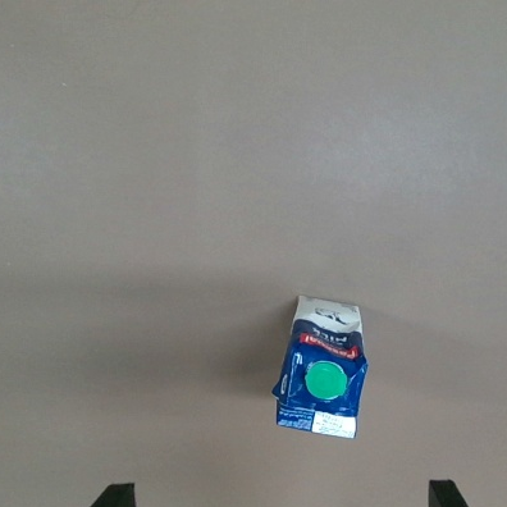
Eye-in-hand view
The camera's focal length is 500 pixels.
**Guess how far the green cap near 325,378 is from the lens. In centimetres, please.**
Roughly 41.8 cm.

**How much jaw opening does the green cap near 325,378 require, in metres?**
Roughly 0.036 m.

